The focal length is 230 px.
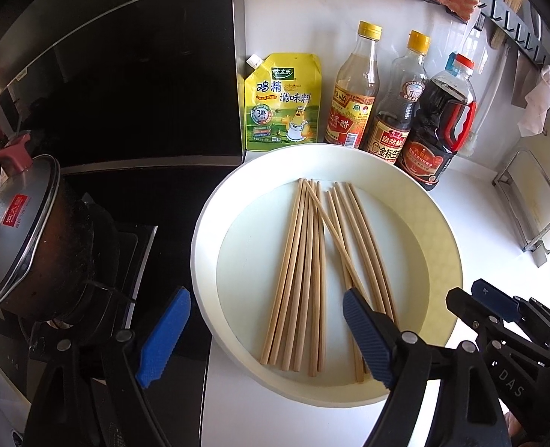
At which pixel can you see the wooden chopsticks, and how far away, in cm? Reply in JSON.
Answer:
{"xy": [305, 277], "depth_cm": 23.4}

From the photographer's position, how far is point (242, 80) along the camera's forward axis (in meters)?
0.296

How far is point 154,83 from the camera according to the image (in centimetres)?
24.9

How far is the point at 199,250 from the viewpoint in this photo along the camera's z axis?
7.74 inches

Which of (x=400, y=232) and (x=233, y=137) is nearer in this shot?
(x=400, y=232)

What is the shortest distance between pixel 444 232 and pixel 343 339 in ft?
0.574

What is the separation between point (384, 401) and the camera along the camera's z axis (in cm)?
17.6

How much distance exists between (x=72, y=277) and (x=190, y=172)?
0.248 meters

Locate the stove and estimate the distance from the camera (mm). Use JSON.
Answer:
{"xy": [91, 315], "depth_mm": 186}

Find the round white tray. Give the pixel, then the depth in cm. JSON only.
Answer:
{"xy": [208, 240], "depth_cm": 22.2}

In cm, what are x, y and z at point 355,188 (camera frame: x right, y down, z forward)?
(11.7, -5.1, 31.6)

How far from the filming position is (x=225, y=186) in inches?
9.36

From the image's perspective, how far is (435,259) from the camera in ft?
0.774

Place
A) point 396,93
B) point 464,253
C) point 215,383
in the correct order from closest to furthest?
point 215,383, point 396,93, point 464,253

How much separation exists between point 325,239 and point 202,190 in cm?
19.7

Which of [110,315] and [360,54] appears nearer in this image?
[110,315]

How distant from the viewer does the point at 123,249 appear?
0.882ft

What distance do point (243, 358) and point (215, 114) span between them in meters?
0.310

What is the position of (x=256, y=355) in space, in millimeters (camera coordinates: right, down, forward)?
(-16, 123, 189)

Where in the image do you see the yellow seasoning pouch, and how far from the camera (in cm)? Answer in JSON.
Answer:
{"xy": [281, 101], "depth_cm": 33.9}

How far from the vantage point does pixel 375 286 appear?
9.04 inches
